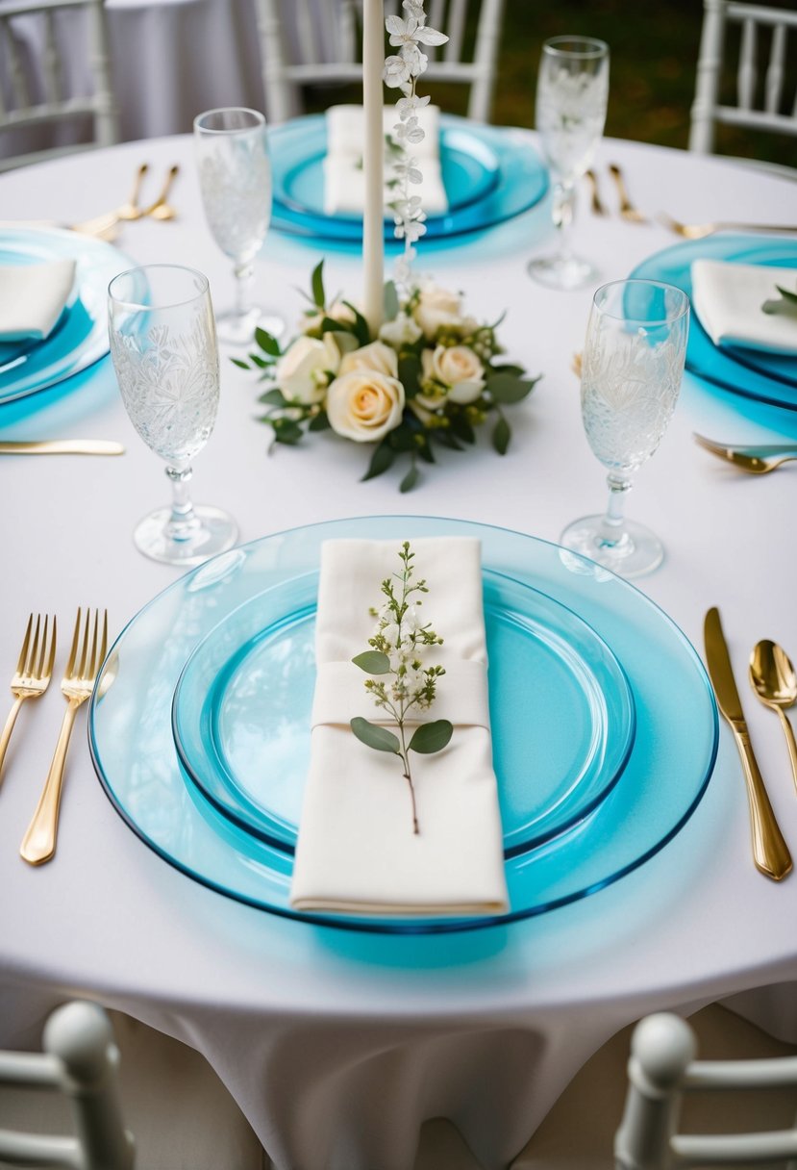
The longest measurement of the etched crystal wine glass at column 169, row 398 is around 17.8 cm.
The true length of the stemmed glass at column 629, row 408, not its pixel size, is 17.0 cm.
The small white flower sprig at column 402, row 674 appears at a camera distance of 85.9 cm.
